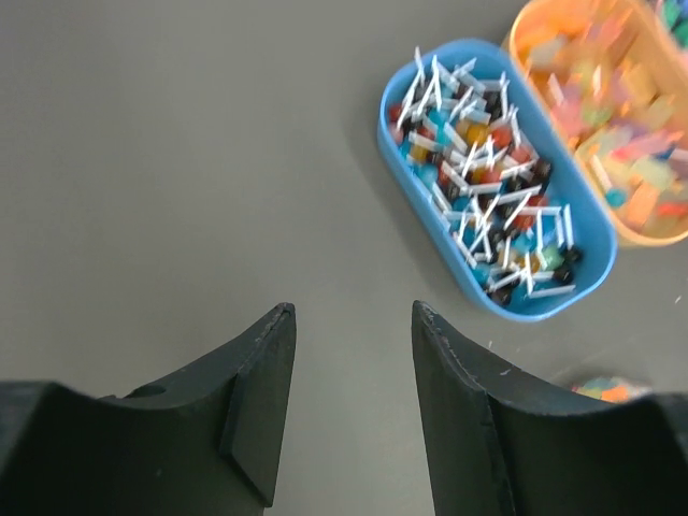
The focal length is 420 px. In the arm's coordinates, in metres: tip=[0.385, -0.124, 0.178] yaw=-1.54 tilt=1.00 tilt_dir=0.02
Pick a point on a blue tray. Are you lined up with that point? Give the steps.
Blue tray: pixel (596, 237)
Going straight down, the gripper lands at: (350, 313)
Gap right in the picture ~ 0.168 m
Gap up in the picture ~ 0.051 m
Picture right, in the arm's axes = (cos(yaw), sin(yaw)) = (cos(-1.54), sin(-1.54)) = (0.031, -1.000)
Picture up, in the arm's axes = (-sin(yaw), cos(yaw)) = (1.000, 0.031)
Move = gap right * picture right + gap up * picture up = 0.168 * (0.031, -1.000) + 0.051 * (1.000, 0.031) = (0.056, -0.166) m
New position = tip + move = (0.385, -0.124) + (0.056, -0.166) = (0.441, -0.290) m
Length of the move = sqrt(0.056**2 + (-0.166)**2) = 0.175 m
Lined up (within 0.02 m)? 0.175 >= 0.02, so no
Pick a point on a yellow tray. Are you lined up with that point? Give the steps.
Yellow tray: pixel (660, 56)
Going straight down, the gripper lands at: (350, 313)
Gap right in the picture ~ 0.218 m
Gap up in the picture ~ 0.177 m
Picture right, in the arm's axes = (cos(yaw), sin(yaw)) = (cos(-1.54), sin(-1.54)) = (0.031, -1.000)
Picture up, in the arm's axes = (-sin(yaw), cos(yaw)) = (1.000, 0.031)
Move = gap right * picture right + gap up * picture up = 0.218 * (0.031, -1.000) + 0.177 * (1.000, 0.031) = (0.184, -0.213) m
New position = tip + move = (0.385, -0.124) + (0.184, -0.213) = (0.569, -0.337) m
Length of the move = sqrt(0.184**2 + (-0.213)**2) = 0.281 m
Lined up (within 0.02 m)? 0.281 >= 0.02, so no
